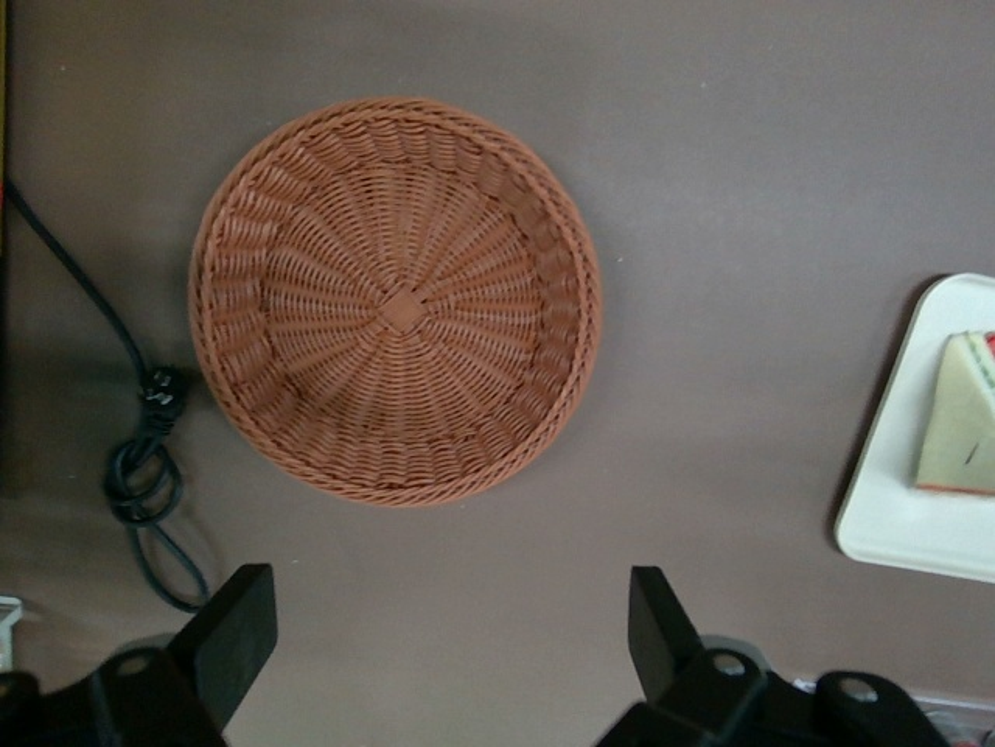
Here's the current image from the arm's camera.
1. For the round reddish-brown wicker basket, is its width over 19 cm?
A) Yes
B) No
A)
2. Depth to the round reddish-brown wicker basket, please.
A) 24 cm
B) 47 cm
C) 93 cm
B)
